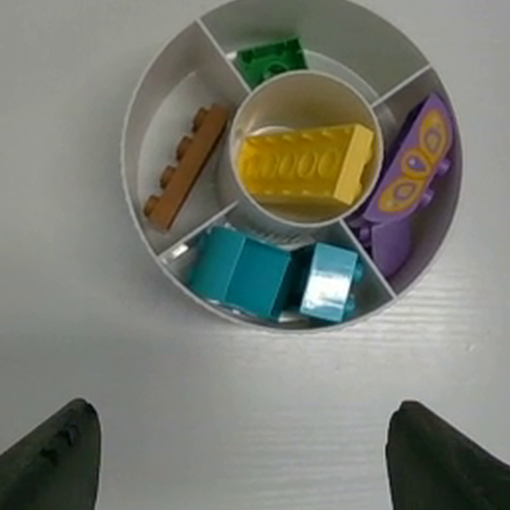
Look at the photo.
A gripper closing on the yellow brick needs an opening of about 33 mm.
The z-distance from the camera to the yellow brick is 316 mm.
